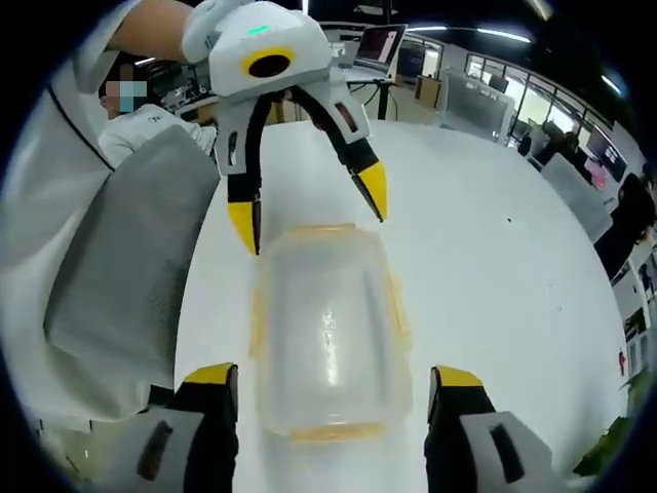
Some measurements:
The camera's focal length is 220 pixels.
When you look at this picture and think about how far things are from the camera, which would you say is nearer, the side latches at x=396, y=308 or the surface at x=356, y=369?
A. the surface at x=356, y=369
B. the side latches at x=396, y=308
A. the surface at x=356, y=369
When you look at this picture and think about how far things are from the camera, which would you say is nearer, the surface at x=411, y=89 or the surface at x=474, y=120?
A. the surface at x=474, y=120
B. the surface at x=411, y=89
A. the surface at x=474, y=120
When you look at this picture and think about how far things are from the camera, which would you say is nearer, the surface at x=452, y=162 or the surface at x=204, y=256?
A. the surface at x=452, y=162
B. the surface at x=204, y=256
B. the surface at x=204, y=256
